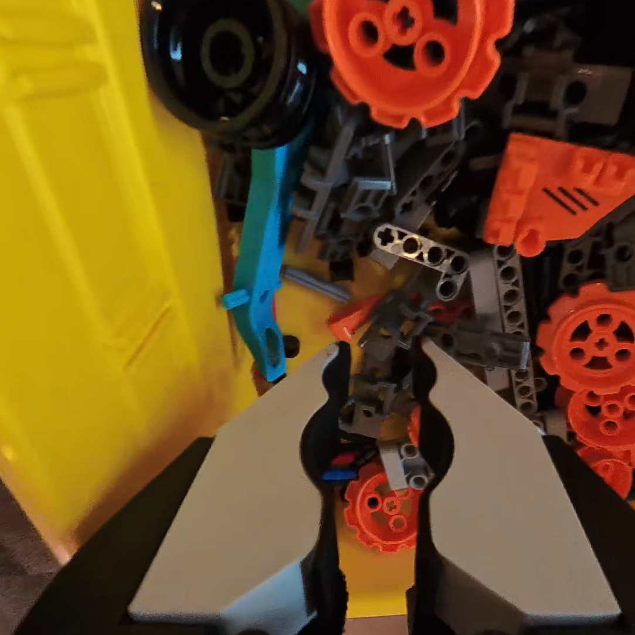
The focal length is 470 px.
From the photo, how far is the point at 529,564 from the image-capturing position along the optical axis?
6.1 cm

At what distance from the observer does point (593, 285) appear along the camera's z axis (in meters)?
0.140

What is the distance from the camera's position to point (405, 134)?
12.4 centimetres

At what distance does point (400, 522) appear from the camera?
189 mm

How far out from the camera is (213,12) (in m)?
0.108

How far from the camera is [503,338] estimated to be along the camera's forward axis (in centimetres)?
14.4

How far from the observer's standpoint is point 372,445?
0.192m

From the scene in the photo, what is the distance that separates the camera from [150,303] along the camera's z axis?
4.26 inches
